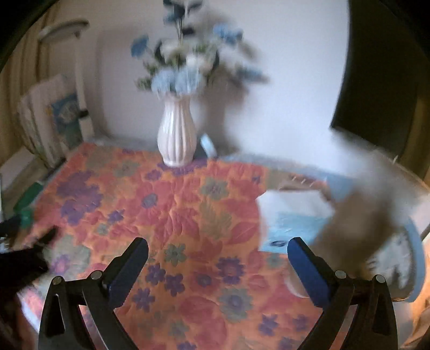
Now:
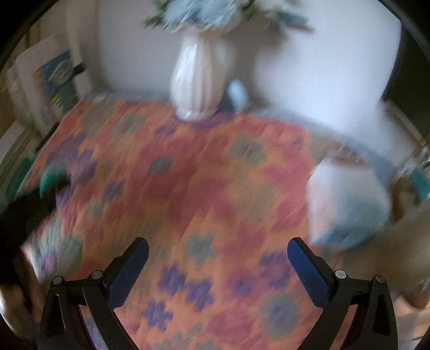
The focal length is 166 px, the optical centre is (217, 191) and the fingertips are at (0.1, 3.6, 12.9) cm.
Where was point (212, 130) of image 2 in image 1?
[189, 173]
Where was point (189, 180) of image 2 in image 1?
[170, 210]
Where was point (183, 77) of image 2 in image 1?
[166, 135]
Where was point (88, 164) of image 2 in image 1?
[94, 196]
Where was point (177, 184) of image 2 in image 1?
[162, 213]
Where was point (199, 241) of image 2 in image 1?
[175, 249]
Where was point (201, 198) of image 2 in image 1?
[178, 222]
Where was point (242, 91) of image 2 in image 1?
[209, 144]
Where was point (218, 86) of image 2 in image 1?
[192, 141]
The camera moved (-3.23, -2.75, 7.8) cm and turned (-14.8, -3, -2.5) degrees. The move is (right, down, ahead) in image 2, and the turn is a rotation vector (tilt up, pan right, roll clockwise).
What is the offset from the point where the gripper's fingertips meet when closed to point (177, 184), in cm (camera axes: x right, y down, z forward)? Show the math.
In image 1: (162, 213)
Lens distortion: too large to triangulate
Estimated depth ≈ 19.1 cm
Right of the camera = (x - centre x) · depth / focal length = (177 - 217) · 19.1 / 166 = -4.6 cm
Down from the camera = (y - centre y) · depth / focal length = (184 - 191) · 19.1 / 166 = -0.8 cm
Offset = (right, down, depth) - fingertips = (-4.6, -0.8, 19.1) - (0.1, 3.6, 12.9) = (-4.7, -4.4, 6.2) cm
Between the fingers? no
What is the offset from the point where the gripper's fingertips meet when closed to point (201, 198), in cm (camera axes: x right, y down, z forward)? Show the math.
In image 1: (178, 222)
Lens distortion: too large to triangulate
Estimated depth ≈ 18.3 cm
Right of the camera = (x - centre x) · depth / focal length = (201 - 217) · 18.3 / 166 = -1.8 cm
Down from the camera = (y - centre y) · depth / focal length = (198 - 191) · 18.3 / 166 = 0.8 cm
Offset = (right, down, depth) - fingertips = (-1.8, 0.8, 18.3) - (0.1, 3.6, 12.9) = (-1.9, -2.8, 5.4) cm
Between the fingers? no
